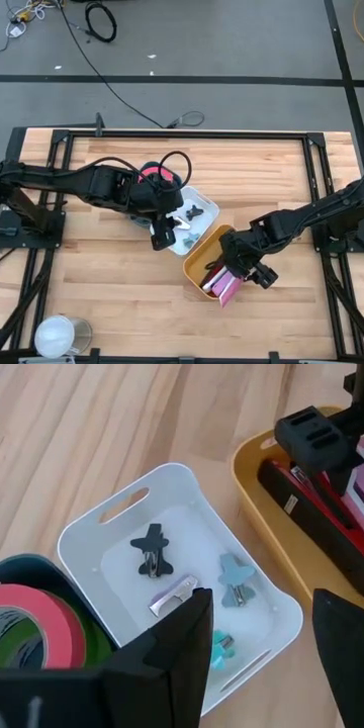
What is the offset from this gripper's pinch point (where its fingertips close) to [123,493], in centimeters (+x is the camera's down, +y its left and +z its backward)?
(-6.7, 8.0, -20.3)

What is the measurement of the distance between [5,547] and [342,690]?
0.391 metres

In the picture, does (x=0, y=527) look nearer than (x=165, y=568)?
No

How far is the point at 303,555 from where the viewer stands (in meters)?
0.351

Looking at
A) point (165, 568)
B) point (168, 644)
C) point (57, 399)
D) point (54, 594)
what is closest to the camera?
point (168, 644)

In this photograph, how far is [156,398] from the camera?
0.428 metres

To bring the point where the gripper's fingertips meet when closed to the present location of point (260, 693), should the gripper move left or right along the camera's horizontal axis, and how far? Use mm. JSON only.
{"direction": "right", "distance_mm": 52}

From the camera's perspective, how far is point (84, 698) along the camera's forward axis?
3.8cm

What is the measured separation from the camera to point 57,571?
29.8cm

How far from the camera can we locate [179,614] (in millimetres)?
86

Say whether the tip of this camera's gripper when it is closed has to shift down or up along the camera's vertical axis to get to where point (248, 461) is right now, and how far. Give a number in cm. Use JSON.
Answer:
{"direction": "up", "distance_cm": 10.9}

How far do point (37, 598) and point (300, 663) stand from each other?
257mm

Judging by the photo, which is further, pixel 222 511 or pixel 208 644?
pixel 222 511

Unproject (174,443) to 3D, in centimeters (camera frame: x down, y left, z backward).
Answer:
(-12.6, 0.8, -40.8)

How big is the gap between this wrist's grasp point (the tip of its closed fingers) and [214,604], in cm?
24.4

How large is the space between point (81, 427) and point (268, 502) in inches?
9.71

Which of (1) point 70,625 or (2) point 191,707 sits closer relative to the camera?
(2) point 191,707

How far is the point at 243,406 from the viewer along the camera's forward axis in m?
0.415

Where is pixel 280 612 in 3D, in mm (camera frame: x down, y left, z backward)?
(66, -98, -313)

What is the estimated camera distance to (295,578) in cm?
28.5

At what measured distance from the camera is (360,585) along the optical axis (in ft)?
1.052

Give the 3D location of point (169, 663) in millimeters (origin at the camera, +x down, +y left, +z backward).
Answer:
(22, 2, -62)

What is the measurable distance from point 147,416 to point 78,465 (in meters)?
0.104

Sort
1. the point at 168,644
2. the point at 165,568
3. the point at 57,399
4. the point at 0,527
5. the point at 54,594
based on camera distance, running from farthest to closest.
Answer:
the point at 57,399 → the point at 0,527 → the point at 165,568 → the point at 54,594 → the point at 168,644

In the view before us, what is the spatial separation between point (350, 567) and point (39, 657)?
0.327m

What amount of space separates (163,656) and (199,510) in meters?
0.306

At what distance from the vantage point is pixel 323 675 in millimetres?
321
